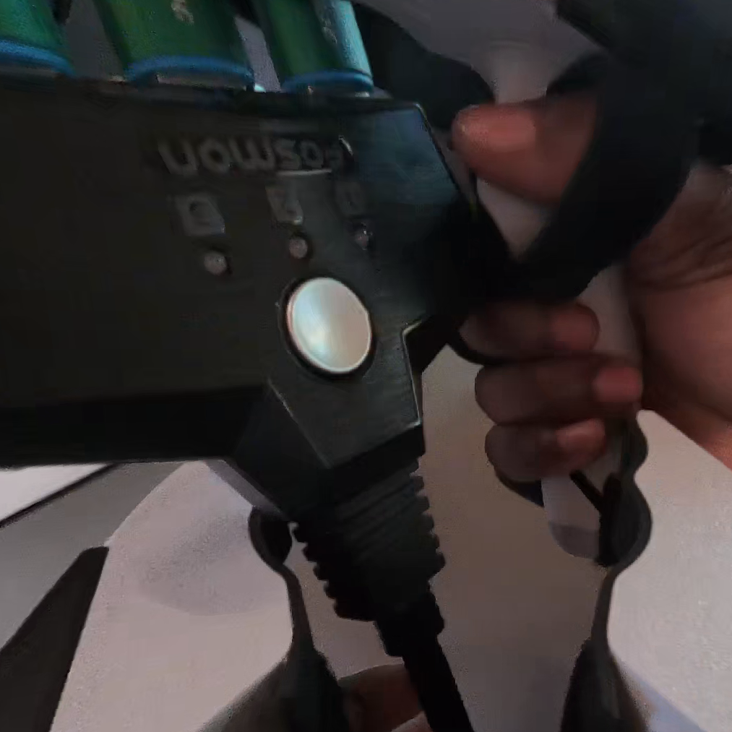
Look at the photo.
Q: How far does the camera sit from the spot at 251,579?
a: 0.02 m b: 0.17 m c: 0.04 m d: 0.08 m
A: d
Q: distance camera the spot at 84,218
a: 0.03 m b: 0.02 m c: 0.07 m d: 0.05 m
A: c
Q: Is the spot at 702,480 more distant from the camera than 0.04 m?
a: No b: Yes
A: b
